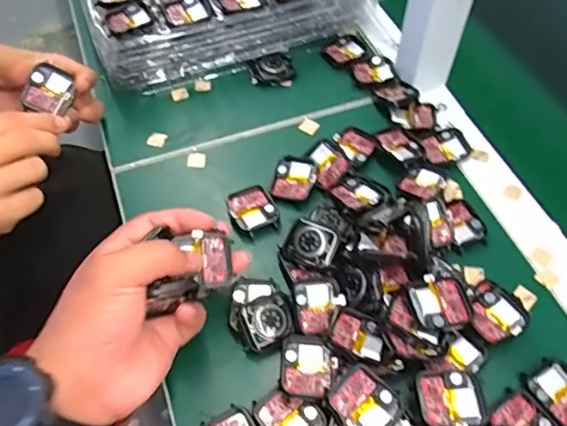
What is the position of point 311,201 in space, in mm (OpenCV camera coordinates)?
(24, -10, 456)

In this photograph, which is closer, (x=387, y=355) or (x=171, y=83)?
(x=387, y=355)

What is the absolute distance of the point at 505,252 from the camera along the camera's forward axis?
43.0 cm

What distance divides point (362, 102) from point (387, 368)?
27.9cm

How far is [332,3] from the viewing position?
53.6cm

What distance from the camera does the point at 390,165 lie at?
48.2cm

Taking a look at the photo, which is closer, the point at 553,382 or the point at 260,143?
the point at 553,382

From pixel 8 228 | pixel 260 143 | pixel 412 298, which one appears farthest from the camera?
pixel 260 143

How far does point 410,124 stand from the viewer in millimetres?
507

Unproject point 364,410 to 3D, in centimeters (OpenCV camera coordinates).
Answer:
(5.2, 12.6, 34.0)

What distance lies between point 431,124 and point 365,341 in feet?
0.764

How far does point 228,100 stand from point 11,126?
0.210 metres

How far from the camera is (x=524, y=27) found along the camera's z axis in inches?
62.21

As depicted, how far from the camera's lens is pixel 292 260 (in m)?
0.415

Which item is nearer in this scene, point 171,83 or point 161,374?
point 161,374

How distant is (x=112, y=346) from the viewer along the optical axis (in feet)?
0.990

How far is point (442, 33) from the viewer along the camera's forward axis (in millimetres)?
484

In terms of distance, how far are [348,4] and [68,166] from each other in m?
0.367

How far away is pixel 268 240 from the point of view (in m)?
0.447

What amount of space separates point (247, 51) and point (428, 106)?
7.46 inches

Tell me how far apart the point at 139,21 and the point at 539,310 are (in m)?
0.429

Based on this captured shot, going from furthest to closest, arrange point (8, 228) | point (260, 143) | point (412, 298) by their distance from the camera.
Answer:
1. point (260, 143)
2. point (8, 228)
3. point (412, 298)

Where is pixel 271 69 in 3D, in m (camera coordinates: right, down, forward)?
(-0.012, -0.150, 0.556)
